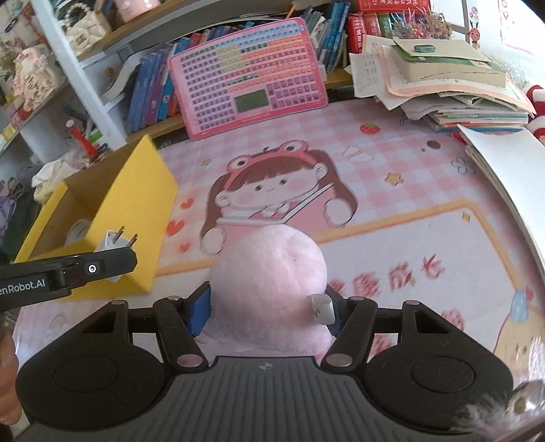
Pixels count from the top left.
farther from camera: the pink plush toy located at column 268, row 278 or pixel column 336, row 127? Answer: Pixel column 336, row 127
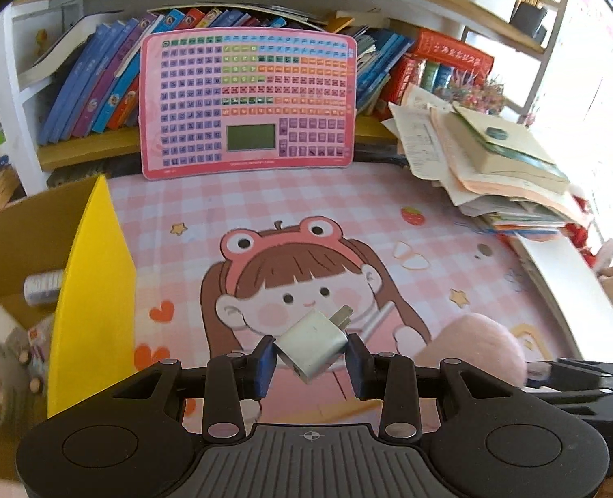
farther from camera: the white board located at column 563, row 288 or the small white plug adapter located at column 314, row 346? Answer: The white board
